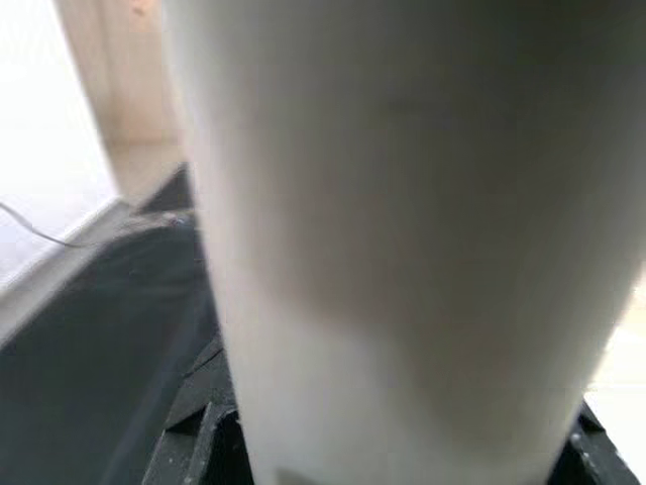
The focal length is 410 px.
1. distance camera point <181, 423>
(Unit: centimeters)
6.2 centimeters, roughly.
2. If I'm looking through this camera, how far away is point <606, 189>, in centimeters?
4.3 centimeters or so.
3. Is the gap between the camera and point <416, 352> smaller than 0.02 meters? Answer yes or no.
No.
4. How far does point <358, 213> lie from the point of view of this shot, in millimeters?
Somewhere near 43 millimeters.
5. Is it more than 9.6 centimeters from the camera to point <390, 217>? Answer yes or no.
No.
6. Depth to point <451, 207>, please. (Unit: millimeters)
Roughly 42 millimeters from the viewpoint.
